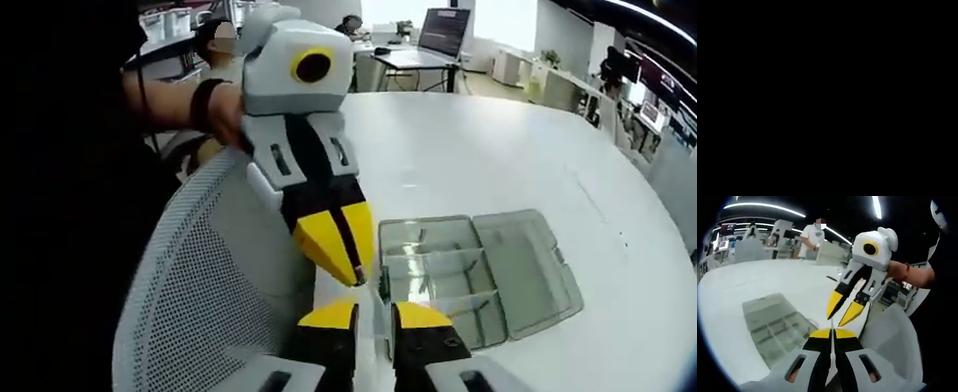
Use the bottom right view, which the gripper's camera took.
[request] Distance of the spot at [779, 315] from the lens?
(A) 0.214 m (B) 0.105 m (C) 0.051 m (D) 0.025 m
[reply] A
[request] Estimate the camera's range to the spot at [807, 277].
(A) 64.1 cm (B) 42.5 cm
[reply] A
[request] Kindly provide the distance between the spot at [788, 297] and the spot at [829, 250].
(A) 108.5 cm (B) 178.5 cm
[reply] A
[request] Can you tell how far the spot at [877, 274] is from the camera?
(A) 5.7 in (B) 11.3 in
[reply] A
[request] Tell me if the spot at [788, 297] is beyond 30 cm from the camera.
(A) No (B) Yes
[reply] B
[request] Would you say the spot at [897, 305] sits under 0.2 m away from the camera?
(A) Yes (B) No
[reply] B
